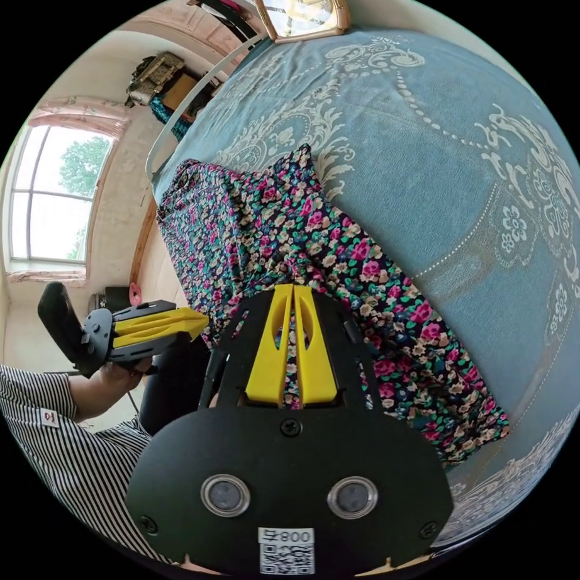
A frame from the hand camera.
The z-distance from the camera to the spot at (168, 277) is 80.9 in.
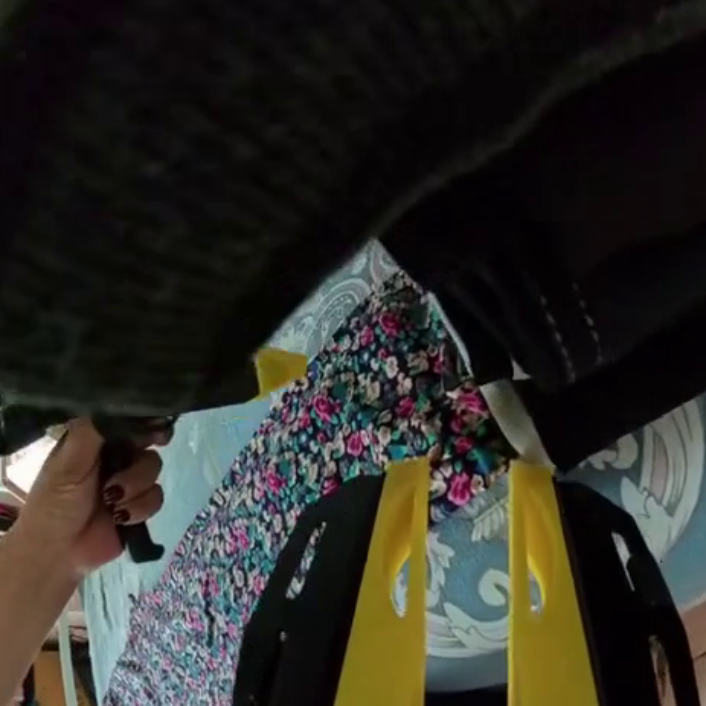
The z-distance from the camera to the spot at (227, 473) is 21.2 in.
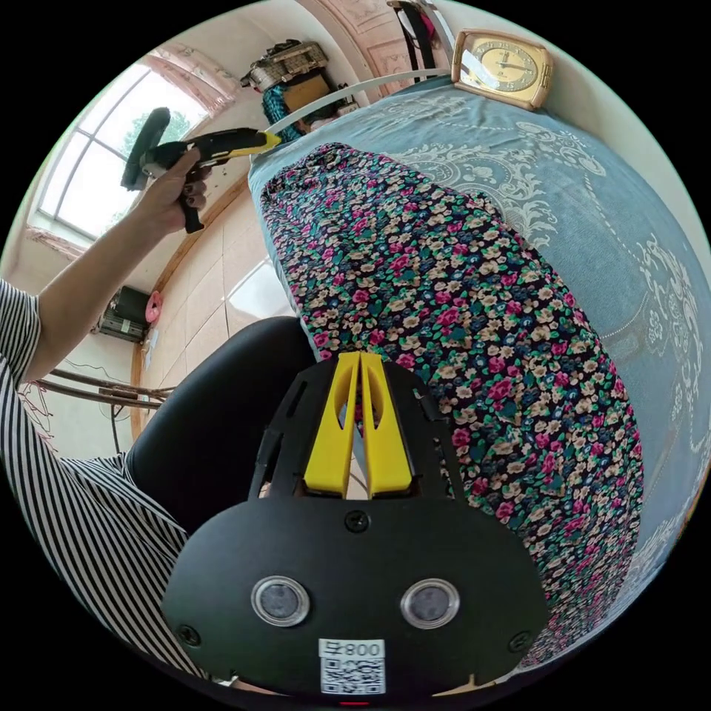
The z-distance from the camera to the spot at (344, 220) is 11.6 in.
